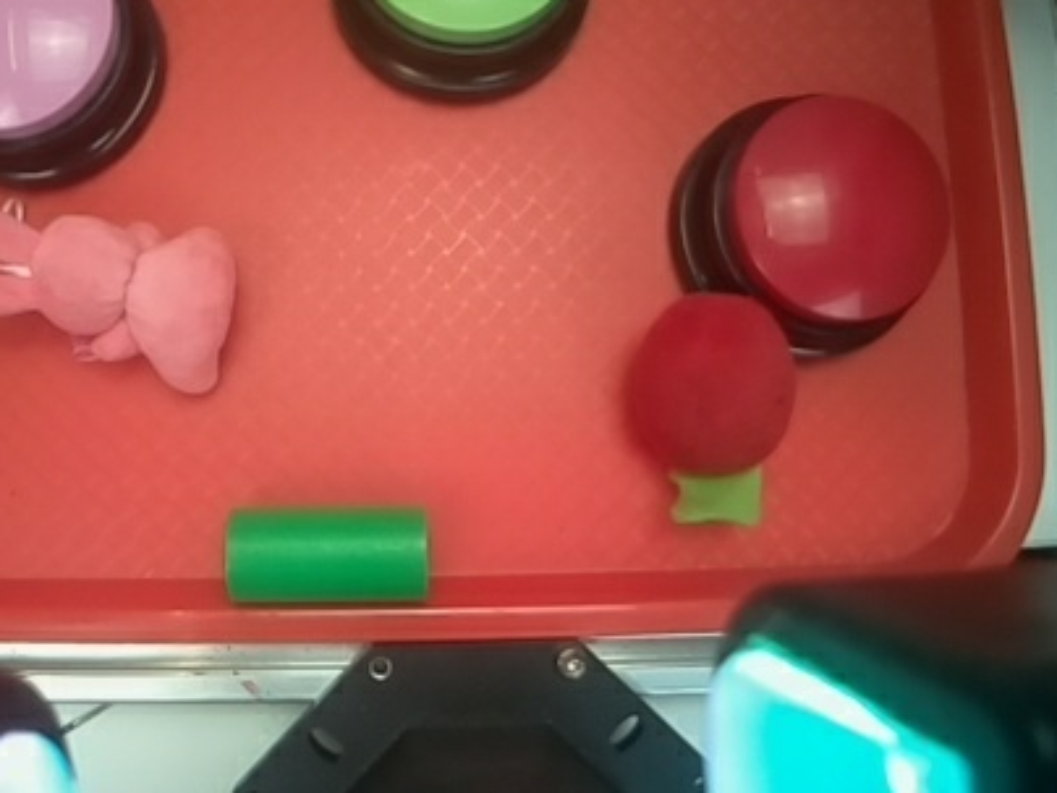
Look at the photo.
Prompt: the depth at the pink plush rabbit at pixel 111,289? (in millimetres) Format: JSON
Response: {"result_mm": 262}

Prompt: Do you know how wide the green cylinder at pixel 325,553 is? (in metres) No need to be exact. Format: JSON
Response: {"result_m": 0.03}

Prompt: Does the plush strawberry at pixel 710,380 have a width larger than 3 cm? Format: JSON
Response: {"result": true}

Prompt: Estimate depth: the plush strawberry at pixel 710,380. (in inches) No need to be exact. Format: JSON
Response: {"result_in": 10}

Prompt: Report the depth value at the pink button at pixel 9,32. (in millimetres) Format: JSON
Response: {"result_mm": 257}

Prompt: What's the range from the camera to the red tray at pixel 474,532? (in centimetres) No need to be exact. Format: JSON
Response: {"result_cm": 28}

